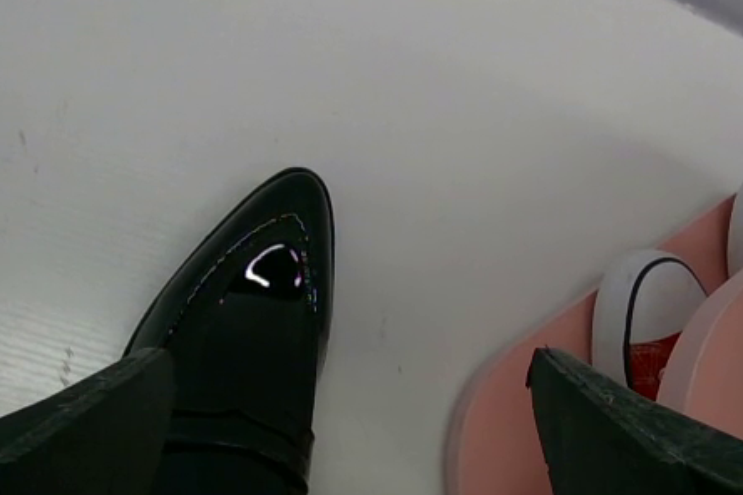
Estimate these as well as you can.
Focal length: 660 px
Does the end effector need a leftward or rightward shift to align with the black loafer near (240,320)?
left

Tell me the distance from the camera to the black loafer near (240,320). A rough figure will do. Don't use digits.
three hundred seven millimetres

